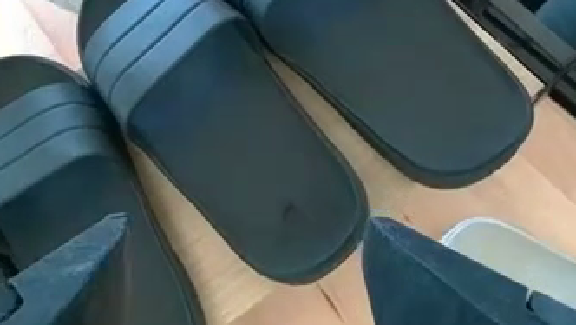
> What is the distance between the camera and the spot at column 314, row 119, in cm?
31.9
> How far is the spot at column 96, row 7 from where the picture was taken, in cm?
34.0
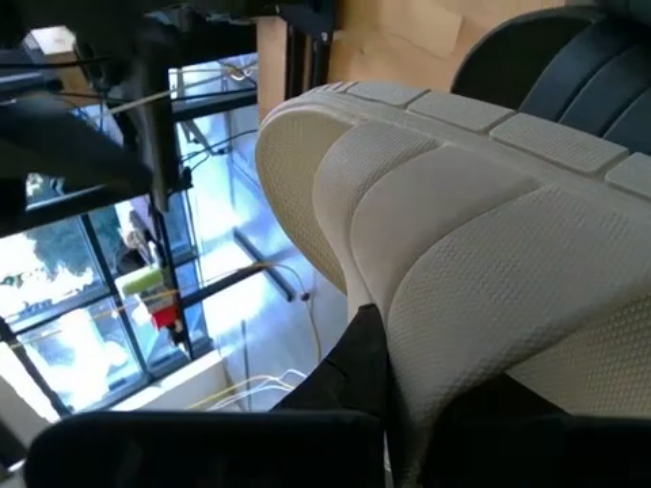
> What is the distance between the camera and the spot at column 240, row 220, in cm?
334.8
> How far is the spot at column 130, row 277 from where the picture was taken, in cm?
235.6
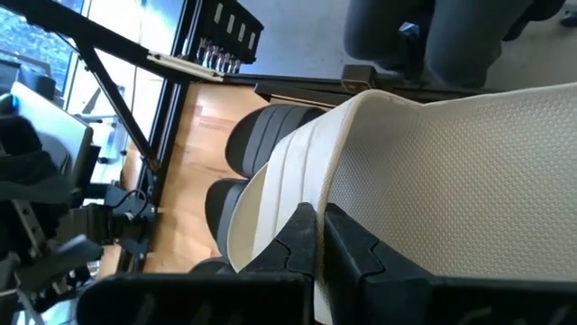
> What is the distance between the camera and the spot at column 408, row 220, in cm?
14.9
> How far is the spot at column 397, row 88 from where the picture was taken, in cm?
42.9
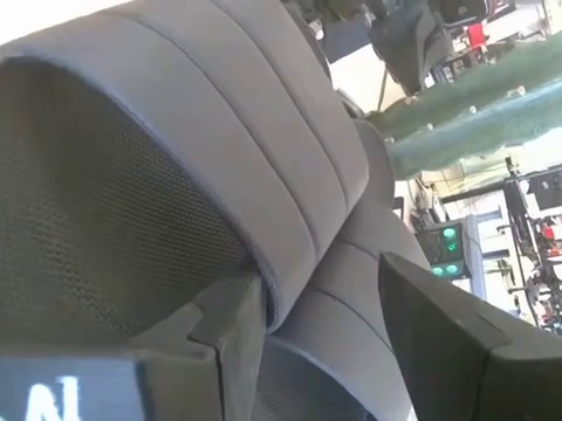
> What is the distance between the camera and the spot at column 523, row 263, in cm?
369.8
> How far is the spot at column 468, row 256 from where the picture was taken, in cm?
365.7
